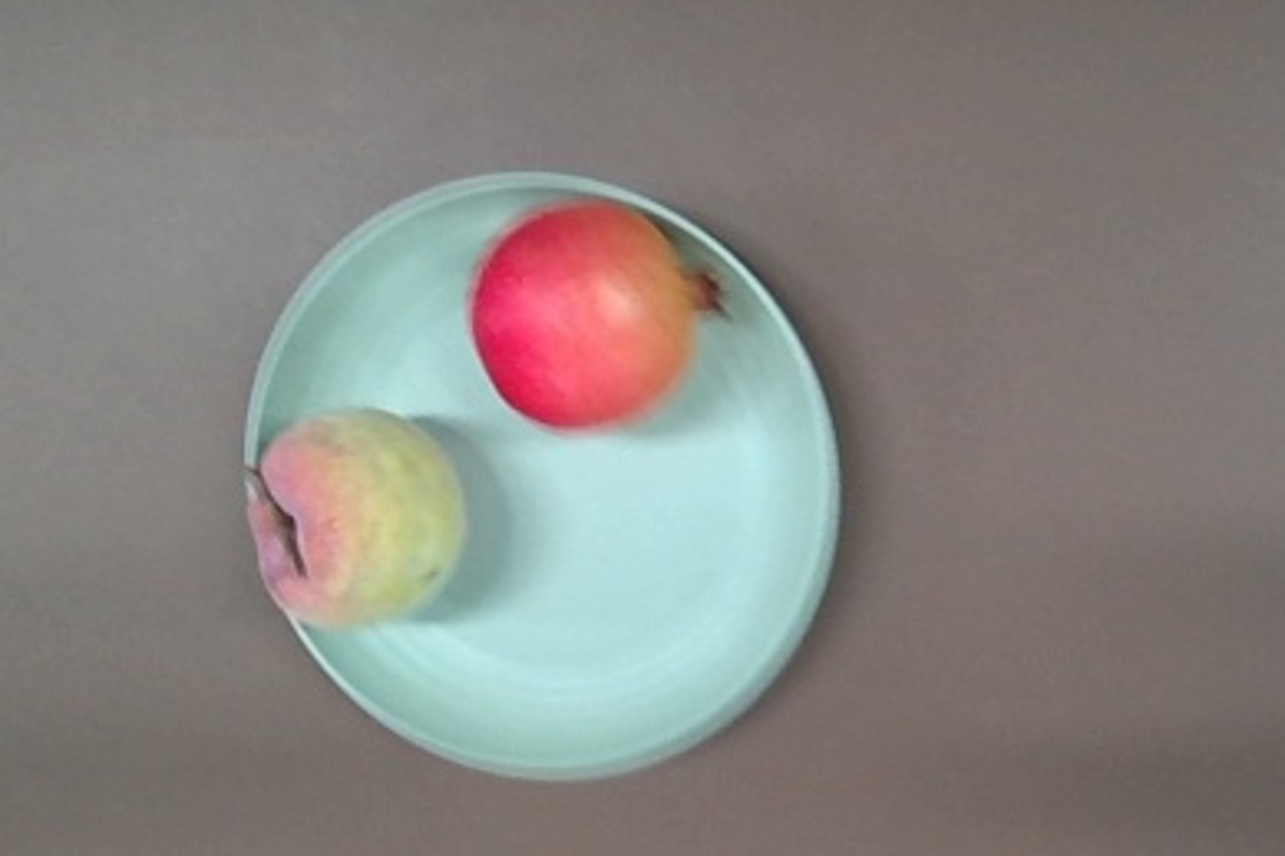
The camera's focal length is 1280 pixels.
**If a zoomed-in crop is centered on the peach seen at (355, 494) and I want it on the pomegranate seen at (583, 302) instead, which way do I slide the crop, left or right?
A) right
B) left**
A) right

**To make the peach seen at (355, 494)'s bounding box enclose the pomegranate seen at (583, 302) as well, do you extend it on the left or right side?
A) right
B) left**
A) right

